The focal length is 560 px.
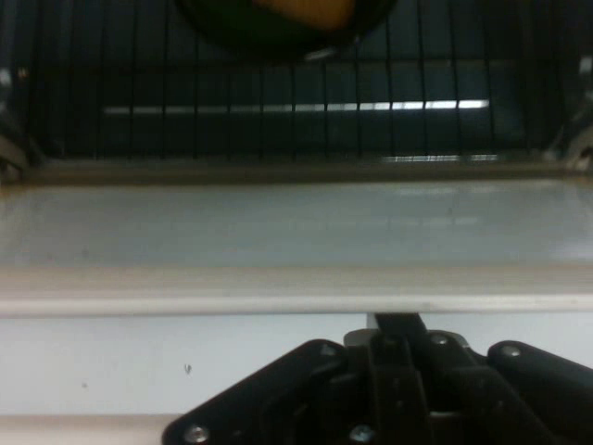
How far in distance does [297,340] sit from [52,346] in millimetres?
186

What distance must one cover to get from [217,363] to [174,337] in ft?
0.13

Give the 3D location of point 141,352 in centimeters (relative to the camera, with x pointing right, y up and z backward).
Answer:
(-11.8, -9.9, -42.7)

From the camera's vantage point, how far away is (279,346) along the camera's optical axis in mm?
427

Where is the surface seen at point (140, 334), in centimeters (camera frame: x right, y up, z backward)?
(-12.0, -8.6, -43.0)

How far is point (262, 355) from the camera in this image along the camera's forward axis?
42.5cm

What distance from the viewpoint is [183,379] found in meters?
0.42

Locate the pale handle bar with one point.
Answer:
(279, 292)

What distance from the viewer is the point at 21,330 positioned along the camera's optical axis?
43.1cm

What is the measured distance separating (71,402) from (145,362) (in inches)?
2.35

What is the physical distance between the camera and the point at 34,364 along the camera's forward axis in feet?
1.40

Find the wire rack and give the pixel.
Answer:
(279, 103)

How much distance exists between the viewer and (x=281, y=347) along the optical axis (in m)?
0.43

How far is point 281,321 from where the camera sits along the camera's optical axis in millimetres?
431

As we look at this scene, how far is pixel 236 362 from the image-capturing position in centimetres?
42.5

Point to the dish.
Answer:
(279, 22)

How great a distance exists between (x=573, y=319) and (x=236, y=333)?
0.835ft
